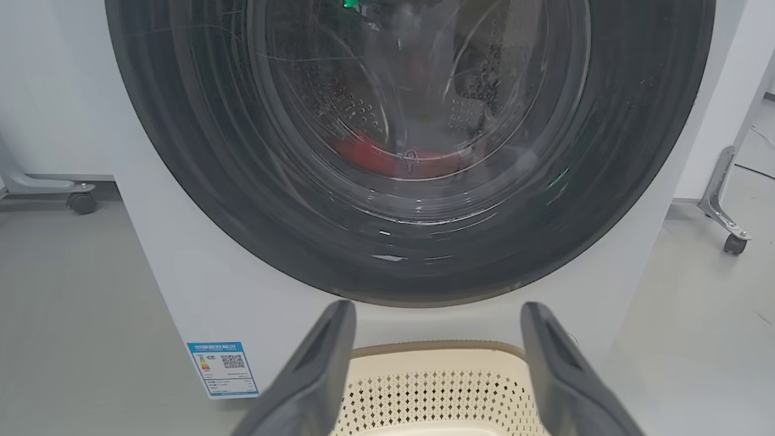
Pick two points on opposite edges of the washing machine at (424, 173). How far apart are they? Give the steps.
Real span ≈ 54.8 cm
Edges: (114, 173), (678, 173)
Span in pixels = 678 - 114 = 564 px
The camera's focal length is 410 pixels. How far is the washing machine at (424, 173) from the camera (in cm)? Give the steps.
Depth = focal length * real span / span in pixels = 410 * 54.8 / 564 = 39.8 cm
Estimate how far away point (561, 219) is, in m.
0.402
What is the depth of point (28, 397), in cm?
54.8
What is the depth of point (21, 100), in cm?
78.1
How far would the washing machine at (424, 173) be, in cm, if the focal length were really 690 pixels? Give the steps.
Depth = focal length * real span / span in pixels = 690 * 54.8 / 564 = 67.0 cm
